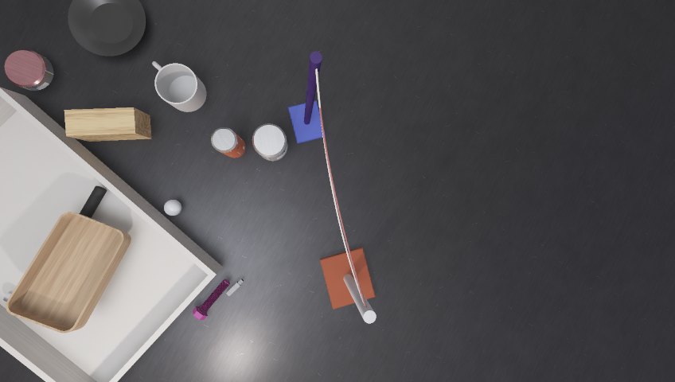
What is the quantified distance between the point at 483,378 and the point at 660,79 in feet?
3.168

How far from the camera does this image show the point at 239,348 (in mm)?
879

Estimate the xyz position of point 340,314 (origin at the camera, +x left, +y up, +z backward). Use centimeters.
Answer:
(-0.7, -31.4, -90.6)

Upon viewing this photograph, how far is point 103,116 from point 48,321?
44.1 centimetres

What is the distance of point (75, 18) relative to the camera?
0.818 m

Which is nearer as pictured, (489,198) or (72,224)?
(72,224)

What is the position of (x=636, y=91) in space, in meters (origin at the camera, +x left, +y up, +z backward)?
(-0.833, 0.278, -0.996)

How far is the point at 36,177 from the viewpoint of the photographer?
0.823m

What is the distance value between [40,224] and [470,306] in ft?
3.498

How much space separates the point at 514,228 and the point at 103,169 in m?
1.025

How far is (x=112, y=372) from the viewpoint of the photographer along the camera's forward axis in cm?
84.4

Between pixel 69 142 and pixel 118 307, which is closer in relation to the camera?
pixel 69 142

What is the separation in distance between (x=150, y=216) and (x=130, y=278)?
0.179 m

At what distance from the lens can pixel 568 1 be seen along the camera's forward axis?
3.189 ft

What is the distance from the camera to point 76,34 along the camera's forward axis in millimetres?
815

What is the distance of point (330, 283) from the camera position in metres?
0.888

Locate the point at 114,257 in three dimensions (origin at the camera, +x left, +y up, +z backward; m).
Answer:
(0.478, -0.142, -0.765)

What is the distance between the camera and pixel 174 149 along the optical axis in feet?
2.821

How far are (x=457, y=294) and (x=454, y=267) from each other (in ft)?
0.236

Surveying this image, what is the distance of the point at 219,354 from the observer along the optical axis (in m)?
0.873
